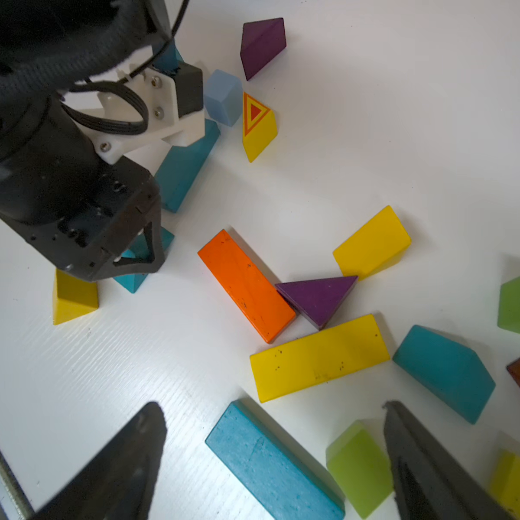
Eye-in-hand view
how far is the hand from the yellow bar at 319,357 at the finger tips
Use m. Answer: 0.111 meters.
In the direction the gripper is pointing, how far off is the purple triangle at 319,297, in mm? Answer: 102 millimeters.
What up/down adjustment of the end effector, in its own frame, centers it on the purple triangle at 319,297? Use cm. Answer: Down 2.4 centimeters.
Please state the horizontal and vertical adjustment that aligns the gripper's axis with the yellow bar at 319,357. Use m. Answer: Right 0.034 meters, then down 0.059 meters.
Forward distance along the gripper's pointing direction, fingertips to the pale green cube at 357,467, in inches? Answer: 1.3 inches.
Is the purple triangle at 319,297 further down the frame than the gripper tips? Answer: No.
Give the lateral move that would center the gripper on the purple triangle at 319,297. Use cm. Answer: Right 3.4 centimeters.
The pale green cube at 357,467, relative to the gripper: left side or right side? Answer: Right.
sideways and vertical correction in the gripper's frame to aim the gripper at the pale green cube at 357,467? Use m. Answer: Right 0.049 meters, then down 0.083 meters.
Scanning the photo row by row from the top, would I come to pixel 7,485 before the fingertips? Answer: No.
